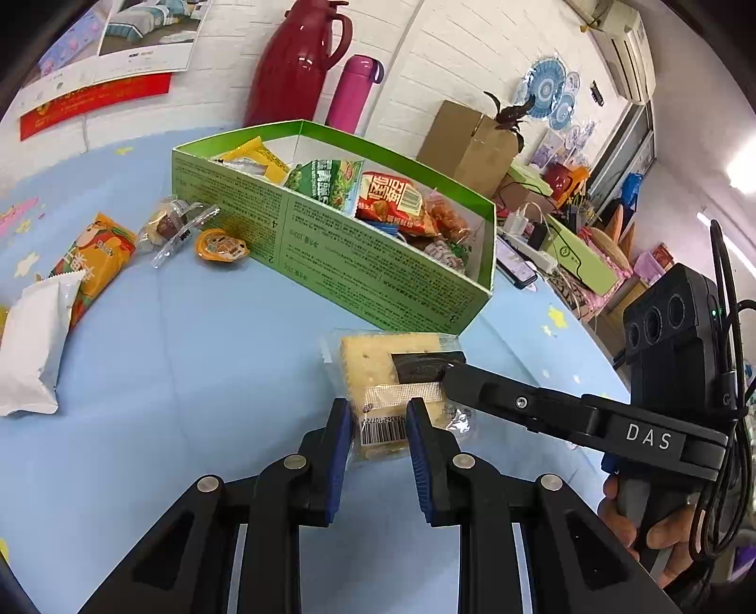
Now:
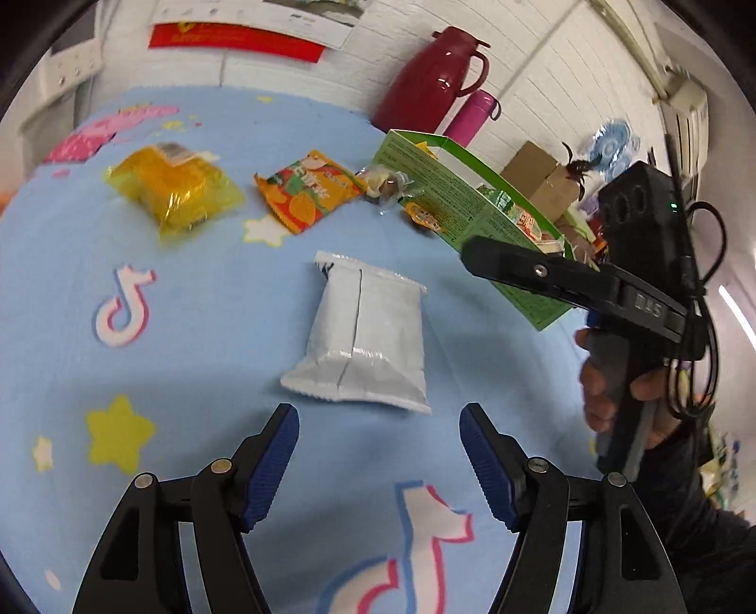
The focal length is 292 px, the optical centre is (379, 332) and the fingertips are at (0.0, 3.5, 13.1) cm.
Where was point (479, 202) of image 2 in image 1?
[275, 197]
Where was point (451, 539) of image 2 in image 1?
out of view
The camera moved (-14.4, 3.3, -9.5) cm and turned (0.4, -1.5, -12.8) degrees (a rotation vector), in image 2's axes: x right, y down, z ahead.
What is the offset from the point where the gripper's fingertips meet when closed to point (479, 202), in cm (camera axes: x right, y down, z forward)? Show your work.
Same point in image 1: (275, 197)
Lens distortion: too large to triangulate
Estimated depth ≈ 26.2 cm
Right of the camera ≈ 10.2 cm
Down from the camera ≈ -13.1 cm
From the fingertips = (right, down, depth) - fingertips = (10.2, -13.1, 26.2) - (0.0, 3.5, 13.1) = (10.2, -16.6, 13.1) cm
Would closing now pinch that exact spot? no
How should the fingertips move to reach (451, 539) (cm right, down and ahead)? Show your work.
Same point in image 1: out of view, so can't triangulate
Estimated depth ≈ 13.2 cm
Right of the camera ≈ 4.1 cm
Down from the camera ≈ 11.8 cm
From the fingertips = (right, down, depth) - fingertips = (4.1, 11.8, 13.2) - (0.0, 3.5, 13.1) = (4.1, 8.3, 0.1) cm
Would closing now pinch that exact spot? no
